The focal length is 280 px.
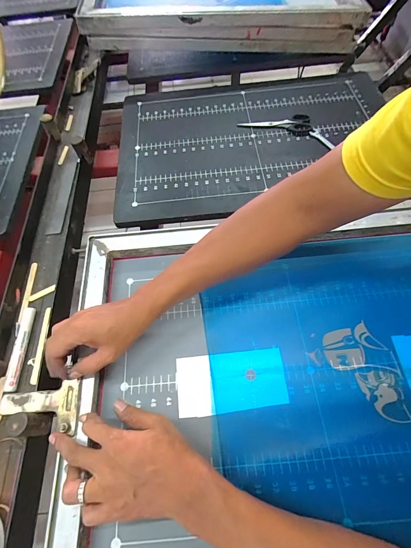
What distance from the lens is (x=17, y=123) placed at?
693 mm

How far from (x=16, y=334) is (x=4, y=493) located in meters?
0.194

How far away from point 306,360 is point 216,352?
122 mm

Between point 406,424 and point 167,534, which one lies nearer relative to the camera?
point 167,534

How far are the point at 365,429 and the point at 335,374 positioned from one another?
0.221 feet

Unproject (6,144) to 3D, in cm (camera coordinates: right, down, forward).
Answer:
(-45.7, -29.8, 65.3)

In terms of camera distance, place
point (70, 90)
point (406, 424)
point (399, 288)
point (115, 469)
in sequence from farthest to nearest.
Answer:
point (70, 90) > point (399, 288) > point (406, 424) > point (115, 469)

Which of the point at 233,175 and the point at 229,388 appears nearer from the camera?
the point at 229,388

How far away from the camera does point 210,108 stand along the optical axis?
67.0cm

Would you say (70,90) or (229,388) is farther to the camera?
(70,90)

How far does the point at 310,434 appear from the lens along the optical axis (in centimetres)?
34.3

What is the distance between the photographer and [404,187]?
0.262m

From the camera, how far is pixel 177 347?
0.400 metres

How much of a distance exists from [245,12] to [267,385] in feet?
2.724

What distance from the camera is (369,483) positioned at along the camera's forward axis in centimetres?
31.9

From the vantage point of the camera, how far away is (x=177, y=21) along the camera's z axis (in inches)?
25.72

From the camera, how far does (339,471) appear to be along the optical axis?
32.6 centimetres

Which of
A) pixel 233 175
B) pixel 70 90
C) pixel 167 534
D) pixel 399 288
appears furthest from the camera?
pixel 70 90

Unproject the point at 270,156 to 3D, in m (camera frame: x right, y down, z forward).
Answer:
(0.132, -0.240, 0.580)

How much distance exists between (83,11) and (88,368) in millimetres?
773

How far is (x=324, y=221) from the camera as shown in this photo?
33.1 centimetres

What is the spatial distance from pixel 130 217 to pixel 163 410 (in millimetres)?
330

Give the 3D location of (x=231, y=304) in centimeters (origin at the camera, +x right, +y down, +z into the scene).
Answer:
(3.9, 4.6, 43.0)
